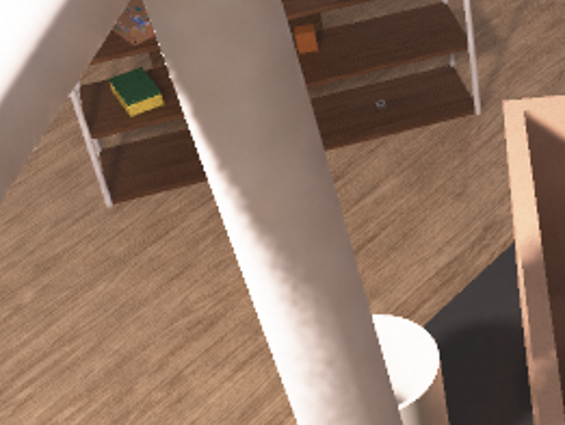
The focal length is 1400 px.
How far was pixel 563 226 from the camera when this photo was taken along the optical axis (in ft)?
3.15

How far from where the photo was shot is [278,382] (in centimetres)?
200.5

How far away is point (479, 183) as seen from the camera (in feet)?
7.47

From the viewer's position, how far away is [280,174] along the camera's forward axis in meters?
0.57
